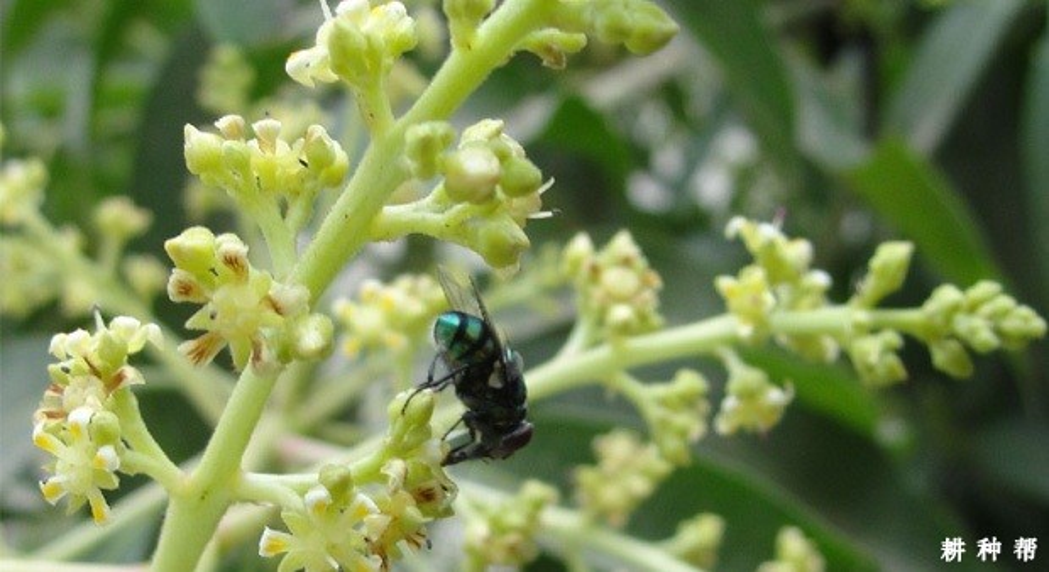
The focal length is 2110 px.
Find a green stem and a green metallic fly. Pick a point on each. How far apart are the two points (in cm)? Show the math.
Green stem: pixel (144, 440), depth ≈ 9.7 cm
Green metallic fly: pixel (477, 376), depth ≈ 10.8 cm
Difference across the image ≈ 1.5 cm
Depth difference = 10.8 - 9.7 = 1.1 cm
Total distance = sqrt(difference across the image^2 + depth difference^2) = sqrt(1.5^2 + 1.1^2) = 1.9 cm
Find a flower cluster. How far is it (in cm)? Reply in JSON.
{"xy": [88, 410], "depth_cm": 9.4}
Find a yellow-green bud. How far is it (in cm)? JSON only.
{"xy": [884, 273], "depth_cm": 11.8}
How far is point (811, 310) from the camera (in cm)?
11.9
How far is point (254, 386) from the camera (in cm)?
9.3
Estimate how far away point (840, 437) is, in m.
0.170
